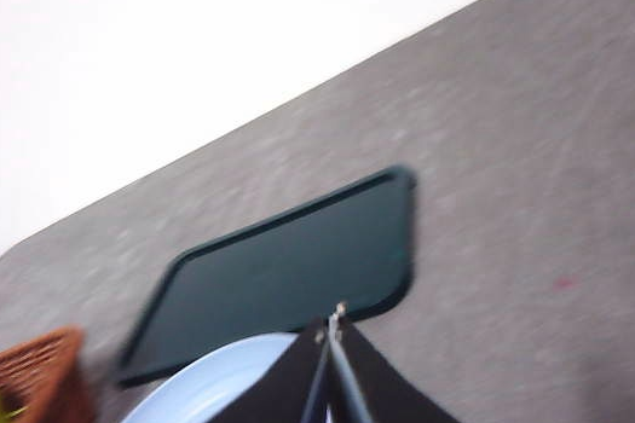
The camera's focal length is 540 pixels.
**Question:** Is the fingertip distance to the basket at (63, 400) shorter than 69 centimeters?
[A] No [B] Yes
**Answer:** [B]

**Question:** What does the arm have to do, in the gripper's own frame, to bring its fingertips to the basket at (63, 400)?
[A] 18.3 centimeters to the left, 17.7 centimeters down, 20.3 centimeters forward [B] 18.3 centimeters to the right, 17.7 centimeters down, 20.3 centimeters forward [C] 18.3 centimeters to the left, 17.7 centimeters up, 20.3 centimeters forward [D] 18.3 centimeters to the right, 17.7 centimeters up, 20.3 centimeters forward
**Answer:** [A]

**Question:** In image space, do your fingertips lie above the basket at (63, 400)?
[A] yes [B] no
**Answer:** [A]

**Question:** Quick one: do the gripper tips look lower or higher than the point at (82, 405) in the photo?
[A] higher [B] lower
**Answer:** [A]

